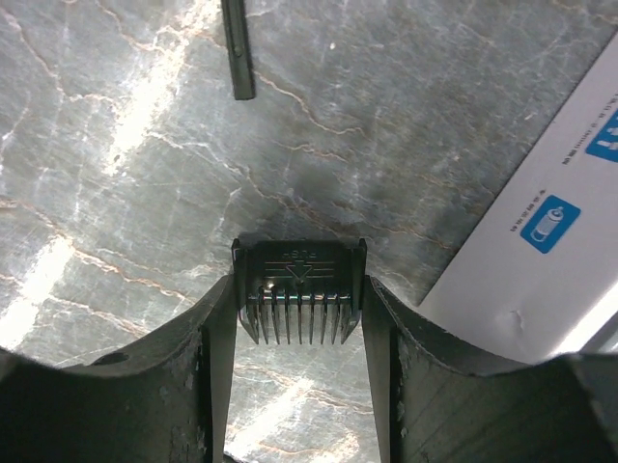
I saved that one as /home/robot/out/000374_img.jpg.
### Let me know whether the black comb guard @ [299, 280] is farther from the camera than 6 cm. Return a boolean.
true

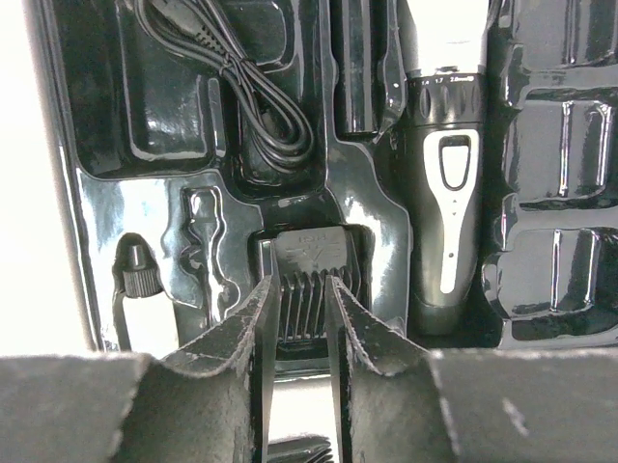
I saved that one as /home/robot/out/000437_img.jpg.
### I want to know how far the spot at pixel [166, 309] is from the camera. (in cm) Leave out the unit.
16.5

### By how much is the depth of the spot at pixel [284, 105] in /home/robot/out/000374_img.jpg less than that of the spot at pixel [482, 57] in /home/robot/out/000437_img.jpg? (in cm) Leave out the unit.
2.9

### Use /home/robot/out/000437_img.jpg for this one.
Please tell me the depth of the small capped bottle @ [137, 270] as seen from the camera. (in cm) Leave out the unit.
16.1

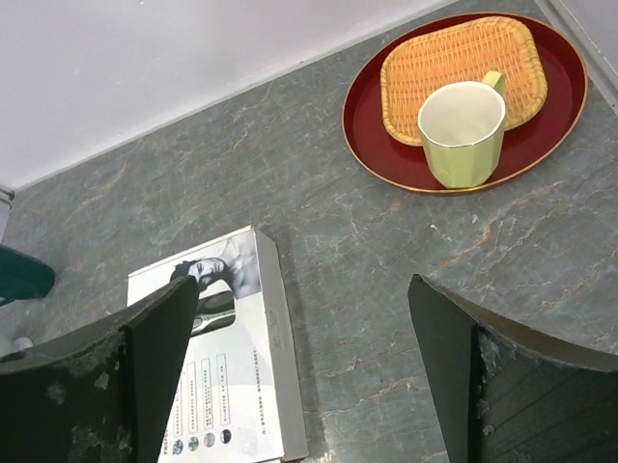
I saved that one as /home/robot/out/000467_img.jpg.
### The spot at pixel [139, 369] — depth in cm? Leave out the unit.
9.9

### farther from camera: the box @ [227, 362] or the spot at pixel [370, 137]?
spot at pixel [370, 137]

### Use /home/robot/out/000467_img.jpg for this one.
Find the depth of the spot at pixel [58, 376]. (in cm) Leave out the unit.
6.7

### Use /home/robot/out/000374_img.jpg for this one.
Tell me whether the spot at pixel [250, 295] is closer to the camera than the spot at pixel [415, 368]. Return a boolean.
false

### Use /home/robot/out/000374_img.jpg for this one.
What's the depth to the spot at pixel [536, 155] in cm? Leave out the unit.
13.0

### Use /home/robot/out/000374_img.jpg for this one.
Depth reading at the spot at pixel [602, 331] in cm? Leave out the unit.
9.4

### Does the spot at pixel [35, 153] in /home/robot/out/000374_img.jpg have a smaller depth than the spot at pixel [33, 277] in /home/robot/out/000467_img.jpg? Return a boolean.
true

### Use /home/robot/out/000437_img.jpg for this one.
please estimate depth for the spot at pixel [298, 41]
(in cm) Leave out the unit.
17.8

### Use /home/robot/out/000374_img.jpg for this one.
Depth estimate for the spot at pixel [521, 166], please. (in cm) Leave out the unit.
13.5

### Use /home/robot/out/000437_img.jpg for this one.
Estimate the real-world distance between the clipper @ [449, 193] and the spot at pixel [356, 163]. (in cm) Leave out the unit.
4.3

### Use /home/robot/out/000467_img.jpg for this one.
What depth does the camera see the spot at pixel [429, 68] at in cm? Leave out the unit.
53.9

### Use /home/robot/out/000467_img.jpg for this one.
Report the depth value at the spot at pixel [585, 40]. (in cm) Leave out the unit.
49.2

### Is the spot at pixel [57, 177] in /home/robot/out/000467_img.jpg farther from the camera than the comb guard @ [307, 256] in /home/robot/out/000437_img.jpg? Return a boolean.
true

